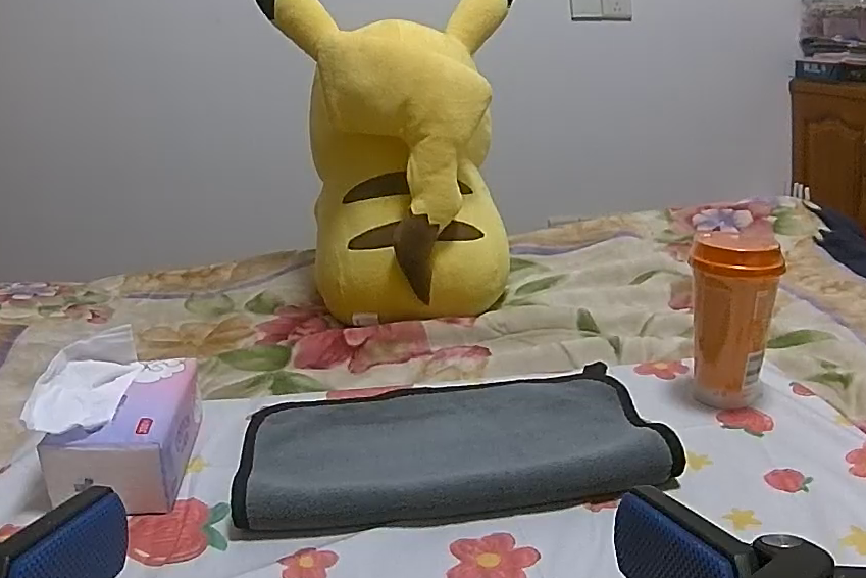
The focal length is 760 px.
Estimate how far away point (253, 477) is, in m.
0.494
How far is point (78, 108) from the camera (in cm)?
173.2
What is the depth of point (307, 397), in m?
0.689
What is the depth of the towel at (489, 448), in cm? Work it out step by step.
Real span ≈ 29.9 cm
Edge pixels: (233, 479), (667, 427)
Span in pixels = sqrt((667 - 233)^2 + (479 - 427)^2) = 437 px
Depth = focal length * real span / span in pixels = 760 * 29.9 / 437 = 52.0 cm
